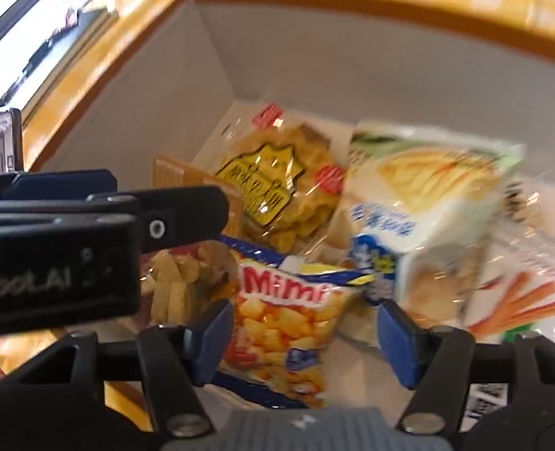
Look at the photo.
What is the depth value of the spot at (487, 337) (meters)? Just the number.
0.167
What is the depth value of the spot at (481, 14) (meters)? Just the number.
0.155
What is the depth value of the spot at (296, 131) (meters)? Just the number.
0.257
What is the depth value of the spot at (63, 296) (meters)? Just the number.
0.070
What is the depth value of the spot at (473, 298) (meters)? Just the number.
0.174
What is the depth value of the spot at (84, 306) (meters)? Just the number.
0.074
